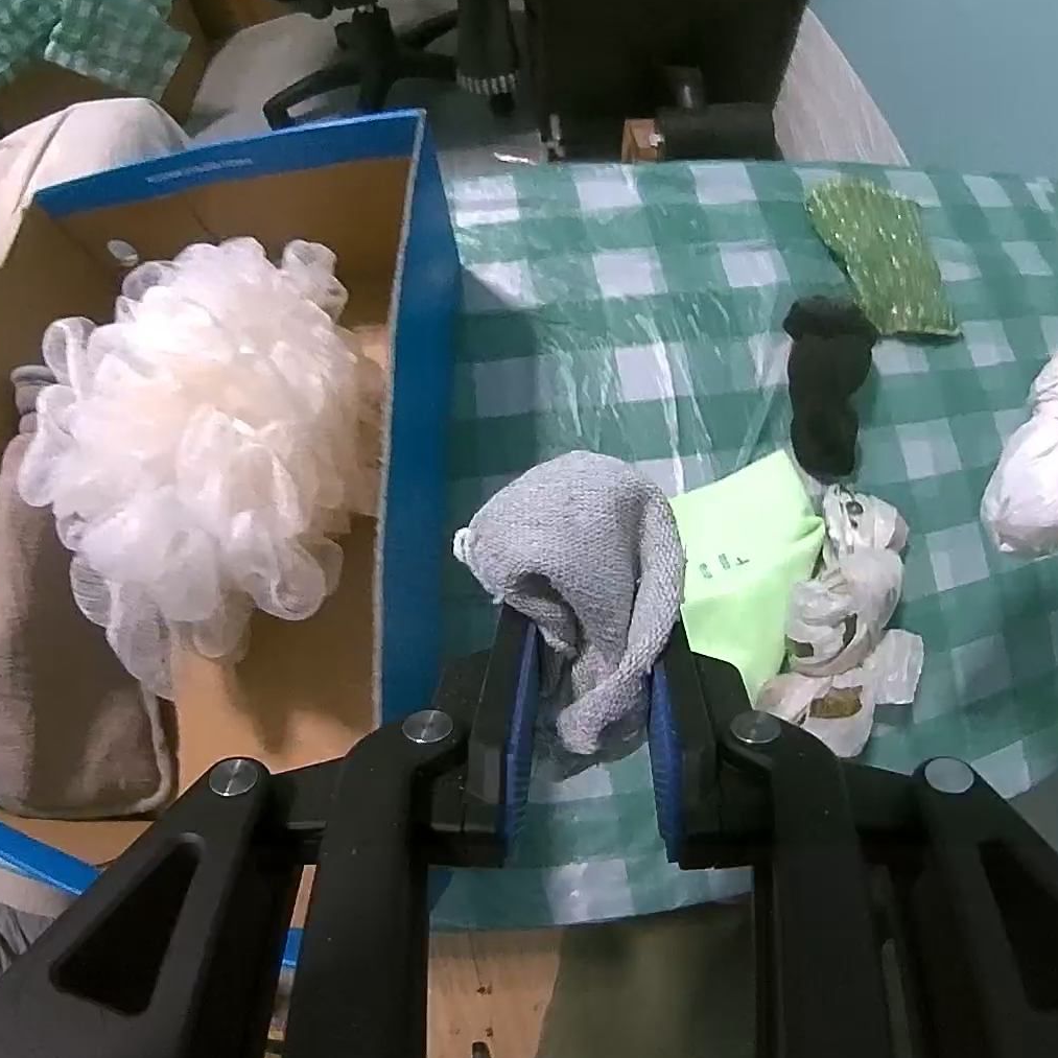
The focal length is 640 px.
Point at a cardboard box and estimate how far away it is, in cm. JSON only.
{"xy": [358, 185], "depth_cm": 26.4}
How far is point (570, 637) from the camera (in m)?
0.107
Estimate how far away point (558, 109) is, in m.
1.144
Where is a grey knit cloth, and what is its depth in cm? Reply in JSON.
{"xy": [579, 543], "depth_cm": 10.5}
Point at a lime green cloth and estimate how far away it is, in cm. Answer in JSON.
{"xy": [753, 534], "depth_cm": 28.4}
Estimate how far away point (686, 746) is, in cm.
7.8
